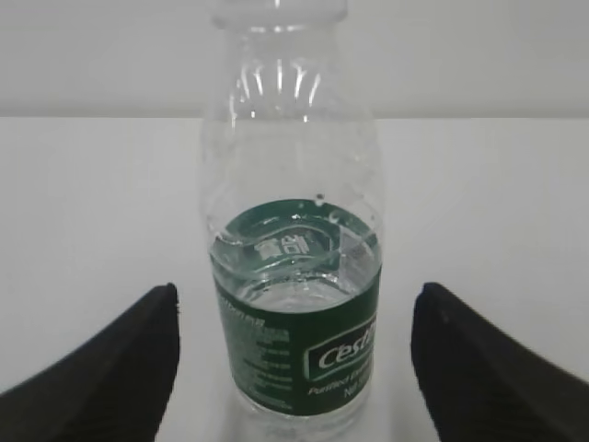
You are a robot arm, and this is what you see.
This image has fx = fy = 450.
How far is the bottle located at 294,277 from where the picture was taken?
Answer: It's about 137 mm away.
The surface at 227,80 is how far from the camera?
Answer: The depth is 440 mm.
Which of the surface at 575,372 and the surface at 131,380 is at the front, depth-wise?
Answer: It looks like the surface at 131,380 is nearer.
The surface at 131,380 and the bottle located at 294,277: distance?
Answer: I get 58 mm.
The surface at 26,238 — depth?
Answer: Close to 303 mm.
Estimate how far from the lens the surface at 387,331 is.
Answer: About 223 mm.
I need to know if the surface at 448,190 is closer than 400 mm to the camera.
Answer: Yes.
